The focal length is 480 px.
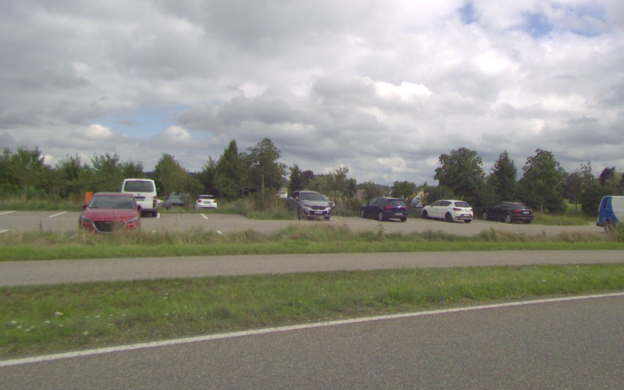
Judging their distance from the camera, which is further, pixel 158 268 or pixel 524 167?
pixel 524 167

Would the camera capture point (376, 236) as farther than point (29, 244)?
Yes

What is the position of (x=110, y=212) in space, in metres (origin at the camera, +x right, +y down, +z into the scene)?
(-6.04, 0.52, 14.83)

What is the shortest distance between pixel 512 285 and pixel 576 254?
7.56 metres

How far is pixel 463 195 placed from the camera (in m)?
37.4

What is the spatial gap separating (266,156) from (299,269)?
22714mm

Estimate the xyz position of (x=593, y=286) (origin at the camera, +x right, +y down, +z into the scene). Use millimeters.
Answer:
(4365, 1357, 7347)

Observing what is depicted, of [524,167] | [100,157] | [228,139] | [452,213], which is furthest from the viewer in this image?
[100,157]

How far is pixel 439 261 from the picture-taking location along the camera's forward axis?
10845 mm

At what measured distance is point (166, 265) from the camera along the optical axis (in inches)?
355

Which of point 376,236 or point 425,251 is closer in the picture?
point 425,251

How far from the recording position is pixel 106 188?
2930cm

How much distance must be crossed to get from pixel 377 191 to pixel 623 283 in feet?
154

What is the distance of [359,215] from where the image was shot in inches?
1214

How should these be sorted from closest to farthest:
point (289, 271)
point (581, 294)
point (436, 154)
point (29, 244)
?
point (581, 294), point (289, 271), point (29, 244), point (436, 154)

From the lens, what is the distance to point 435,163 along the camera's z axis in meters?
39.0

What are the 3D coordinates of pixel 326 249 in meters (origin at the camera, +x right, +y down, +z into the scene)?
(0.38, 1.33, 12.29)

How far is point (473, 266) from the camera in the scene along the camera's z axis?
33.4 feet

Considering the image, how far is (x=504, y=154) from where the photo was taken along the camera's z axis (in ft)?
159

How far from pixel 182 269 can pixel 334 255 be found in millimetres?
3757

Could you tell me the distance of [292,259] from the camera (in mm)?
10334

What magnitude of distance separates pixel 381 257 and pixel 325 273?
253cm

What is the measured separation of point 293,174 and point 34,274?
5158cm
